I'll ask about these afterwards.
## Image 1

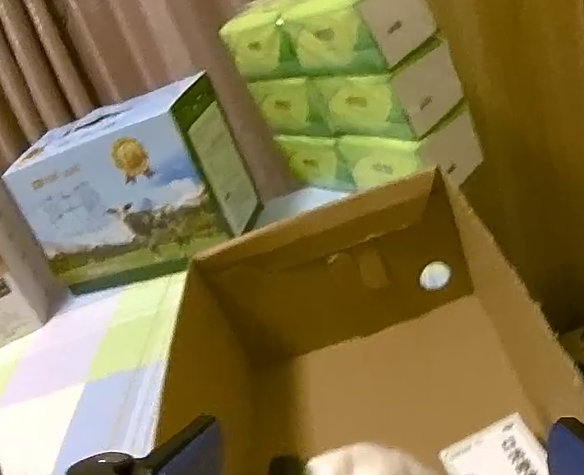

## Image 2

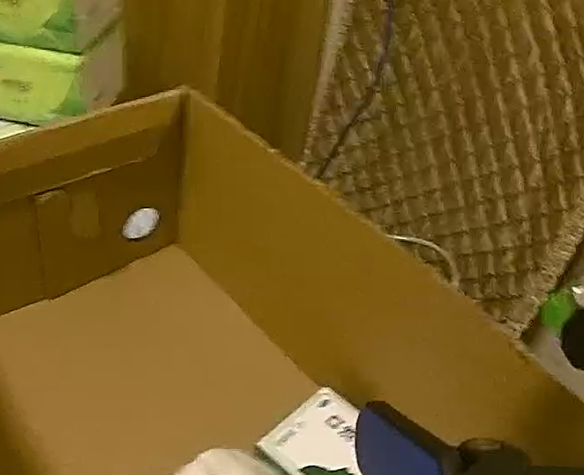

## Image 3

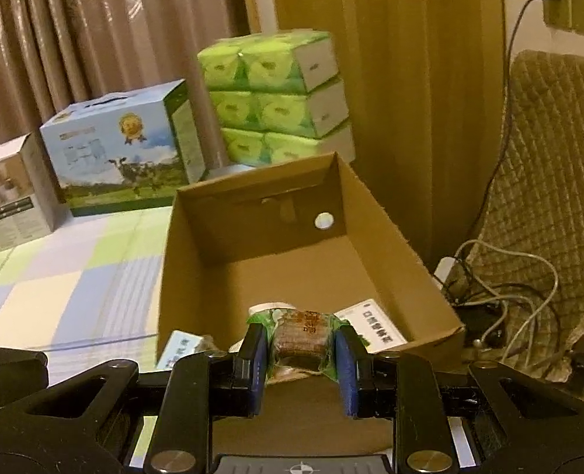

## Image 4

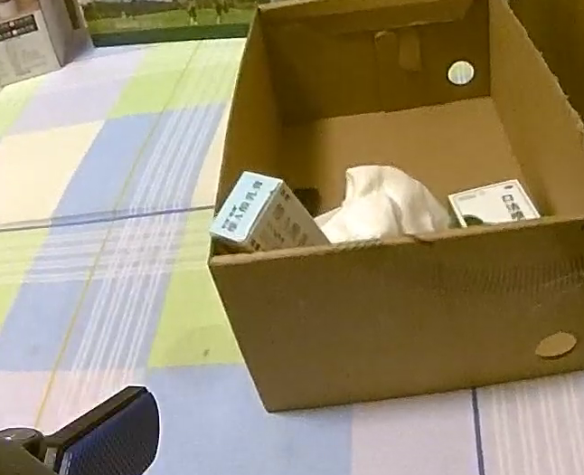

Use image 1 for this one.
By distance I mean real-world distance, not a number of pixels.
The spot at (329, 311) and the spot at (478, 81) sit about 16.6 inches from each other.
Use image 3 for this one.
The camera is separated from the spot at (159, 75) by 59.5 inches.
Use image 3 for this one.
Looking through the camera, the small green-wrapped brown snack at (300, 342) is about 5.3 inches away.
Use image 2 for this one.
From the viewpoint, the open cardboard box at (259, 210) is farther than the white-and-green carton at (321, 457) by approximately 2.5 inches.
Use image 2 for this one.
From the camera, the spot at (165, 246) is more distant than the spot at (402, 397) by 5.1 inches.
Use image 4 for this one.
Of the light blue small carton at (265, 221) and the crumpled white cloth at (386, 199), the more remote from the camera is the crumpled white cloth.
